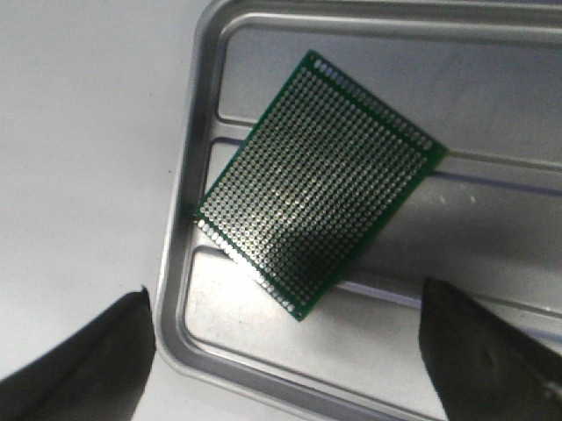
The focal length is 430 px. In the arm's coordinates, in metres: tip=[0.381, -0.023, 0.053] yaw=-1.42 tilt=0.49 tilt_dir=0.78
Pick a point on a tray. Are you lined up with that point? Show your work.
Tray: at (469, 69)
Going straight down, the gripper lands at: (324, 291)
Gap right in the image ≈ 0.051 m
Gap up in the image ≈ 0.074 m
Image right, in the arm's axes = (cos(yaw), sin(yaw)) = (cos(-1.42), sin(-1.42)) = (0.150, -0.989)
Image up, in the arm's axes = (-sin(yaw), cos(yaw)) = (0.989, 0.150)
Move = gap right × image right + gap up × image up = 0.051 × (0.150, -0.989) + 0.074 × (0.989, 0.150) = (0.081, -0.039) m
New position = tip + move = (0.381, -0.023) + (0.081, -0.039) = (0.462, -0.062) m
Length of the move = √(0.081² + (-0.039)²) = 0.090 m
Lined up (within 0.02 m)? 0.090 ≥ 0.02, so no
